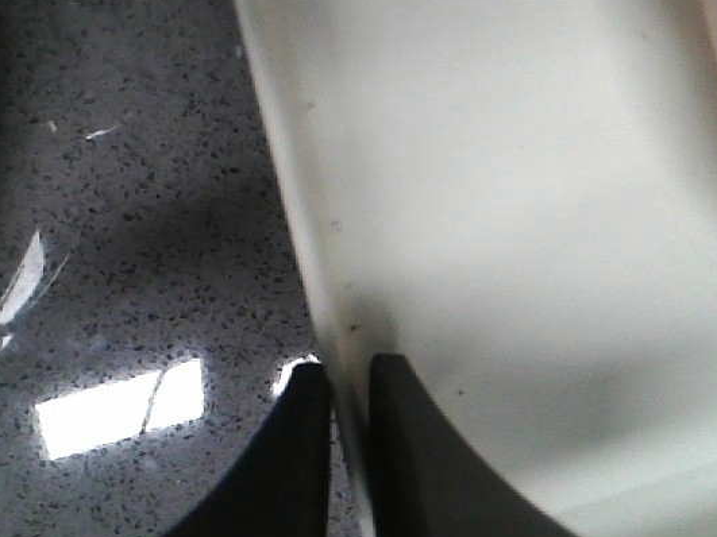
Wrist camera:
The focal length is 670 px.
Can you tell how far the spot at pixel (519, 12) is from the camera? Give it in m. 0.115
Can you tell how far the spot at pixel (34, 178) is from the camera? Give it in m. 0.219
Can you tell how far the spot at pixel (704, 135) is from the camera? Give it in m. 0.127
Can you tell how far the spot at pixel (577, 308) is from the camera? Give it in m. 0.133
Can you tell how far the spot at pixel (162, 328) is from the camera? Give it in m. 0.228
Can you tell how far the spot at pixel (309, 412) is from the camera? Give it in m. 0.095
